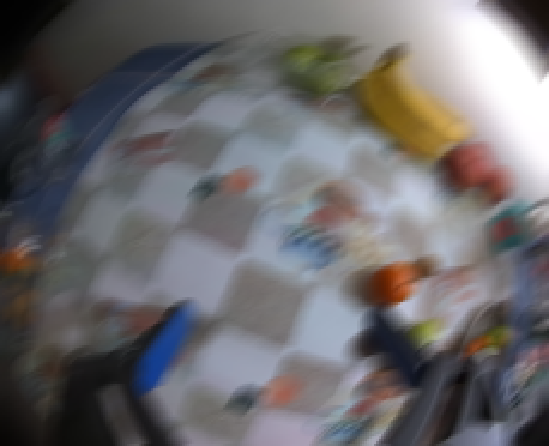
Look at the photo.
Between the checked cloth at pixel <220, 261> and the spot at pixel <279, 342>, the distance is 0.087 m.
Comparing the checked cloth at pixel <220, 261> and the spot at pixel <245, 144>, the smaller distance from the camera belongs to the checked cloth at pixel <220, 261>.
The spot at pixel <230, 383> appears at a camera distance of 0.149 m.
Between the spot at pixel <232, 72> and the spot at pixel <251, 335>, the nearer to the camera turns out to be the spot at pixel <251, 335>.
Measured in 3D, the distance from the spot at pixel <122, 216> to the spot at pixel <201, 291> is 0.118 m.
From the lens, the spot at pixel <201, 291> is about 0.169 m away.
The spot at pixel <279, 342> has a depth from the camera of 0.166 m.
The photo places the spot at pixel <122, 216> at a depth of 0.175 m.
